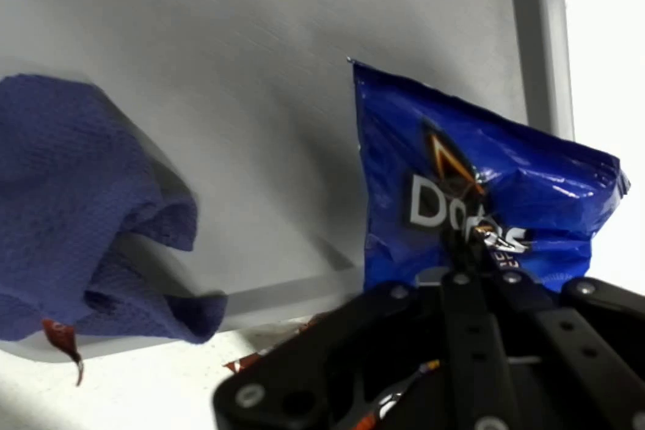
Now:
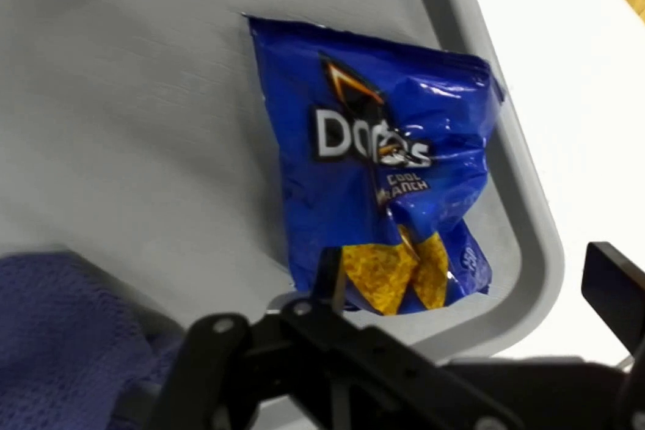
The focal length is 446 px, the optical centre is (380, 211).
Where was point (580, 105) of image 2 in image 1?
[631, 41]
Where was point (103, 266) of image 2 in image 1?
[124, 108]
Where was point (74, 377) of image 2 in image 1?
[83, 195]
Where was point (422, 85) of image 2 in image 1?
moved
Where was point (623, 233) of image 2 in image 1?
[638, 186]
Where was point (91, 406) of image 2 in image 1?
[96, 224]
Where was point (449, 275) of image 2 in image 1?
hidden
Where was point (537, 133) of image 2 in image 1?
[580, 62]
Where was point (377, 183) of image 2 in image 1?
moved
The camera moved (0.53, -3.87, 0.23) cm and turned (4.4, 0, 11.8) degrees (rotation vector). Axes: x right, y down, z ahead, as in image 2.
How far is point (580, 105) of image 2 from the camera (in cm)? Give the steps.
Match in image 1: (631, 41)
Lens distortion: small
Corrected for the turn = (631, 41) rotated by (-4.4, 0, -11.8) degrees = (588, 33)
Disparity in y = 33 - 105 = -72 px
Pixels from centre = 33 - 211 = -178 px
Depth = (focal length * move down - pixels from centre * move ahead) / disparity = (446 * (-3.87) - (-178) * 0.23) / (-72) = (-1726.02 - (-40.94)) / (-72) = -1685.08 / (-72) = 23.4 cm
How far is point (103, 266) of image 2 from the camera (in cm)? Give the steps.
Match in image 1: (124, 108)
Lens distortion: small
Corrected for the turn = (124, 108) rotated by (-4.4, 0, -11.8) degrees = (115, 197)
Disparity in y = 197 - 266 = -69 px
Pixels from centre = 197 - 211 = -14 px
Depth = (focal length * move down - pixels from centre * move ahead) / disparity = (446 * (-3.87) - (-14) * 0.23) / (-69) = (-1726.02 - (-3.22)) / (-69) = -1722.8 / (-69) = 25.0 cm
